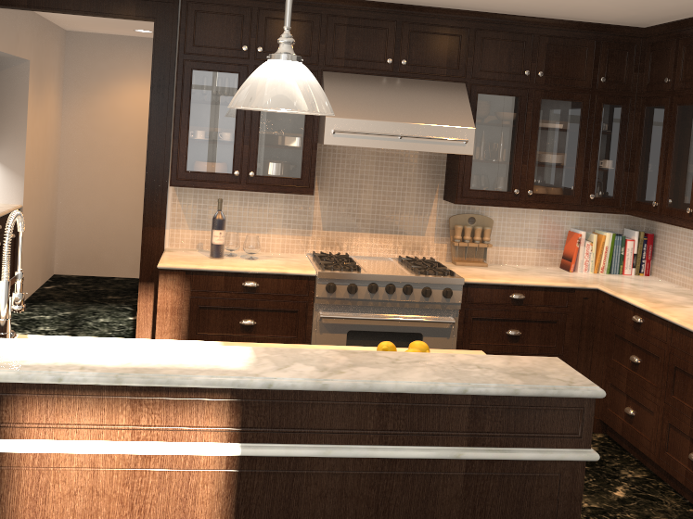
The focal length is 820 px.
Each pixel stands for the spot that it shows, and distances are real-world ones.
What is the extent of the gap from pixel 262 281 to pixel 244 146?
86 cm

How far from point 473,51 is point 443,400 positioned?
340 centimetres

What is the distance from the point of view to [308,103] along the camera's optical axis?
2.28 m

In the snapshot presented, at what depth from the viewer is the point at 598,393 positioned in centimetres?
237

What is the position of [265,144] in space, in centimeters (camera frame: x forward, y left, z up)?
(511, 51, 73)

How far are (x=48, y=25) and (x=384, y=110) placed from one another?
4196mm

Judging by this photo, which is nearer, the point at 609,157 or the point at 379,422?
the point at 379,422

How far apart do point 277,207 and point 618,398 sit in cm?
244

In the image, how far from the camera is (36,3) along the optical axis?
5.03 m

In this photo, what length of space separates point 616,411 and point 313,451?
3.27 m

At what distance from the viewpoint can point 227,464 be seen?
2258mm

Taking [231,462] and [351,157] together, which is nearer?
[231,462]

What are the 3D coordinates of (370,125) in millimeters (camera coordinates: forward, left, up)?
(4881, -145, 806)

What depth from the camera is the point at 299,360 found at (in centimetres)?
241

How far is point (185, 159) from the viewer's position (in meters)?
5.04

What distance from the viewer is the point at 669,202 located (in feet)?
16.5

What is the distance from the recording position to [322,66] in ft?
16.6

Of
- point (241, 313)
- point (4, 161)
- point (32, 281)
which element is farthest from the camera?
point (32, 281)

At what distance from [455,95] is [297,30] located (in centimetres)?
108

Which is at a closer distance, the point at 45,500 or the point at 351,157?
the point at 45,500

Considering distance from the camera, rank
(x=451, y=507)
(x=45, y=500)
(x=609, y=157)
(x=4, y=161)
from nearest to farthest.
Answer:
(x=45, y=500) → (x=451, y=507) → (x=609, y=157) → (x=4, y=161)

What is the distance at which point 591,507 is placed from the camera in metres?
4.18

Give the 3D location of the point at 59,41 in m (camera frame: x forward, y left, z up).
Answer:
(8.09, 2.90, 2.20)
